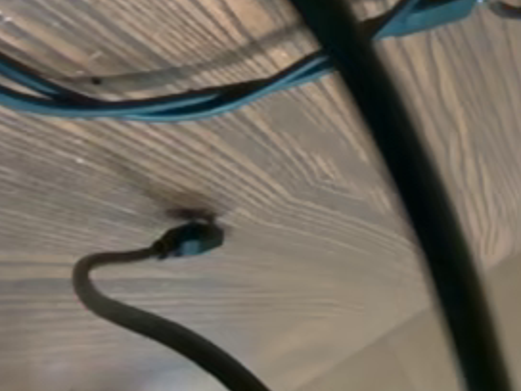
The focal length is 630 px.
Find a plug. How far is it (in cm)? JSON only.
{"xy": [194, 238], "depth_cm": 27.8}
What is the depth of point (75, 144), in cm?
18.6
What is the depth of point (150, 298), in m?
0.33
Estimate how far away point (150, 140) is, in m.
0.20
